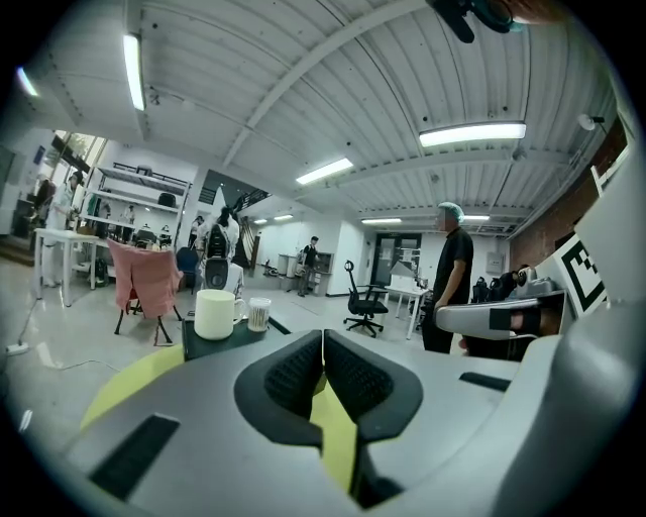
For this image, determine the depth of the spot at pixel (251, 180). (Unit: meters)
3.616
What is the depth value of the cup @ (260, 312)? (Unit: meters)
0.366
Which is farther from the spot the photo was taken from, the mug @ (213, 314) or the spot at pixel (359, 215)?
spot at pixel (359, 215)
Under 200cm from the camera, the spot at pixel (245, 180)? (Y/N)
N
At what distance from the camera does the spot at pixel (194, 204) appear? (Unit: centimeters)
272.9
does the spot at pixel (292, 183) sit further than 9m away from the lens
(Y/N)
N
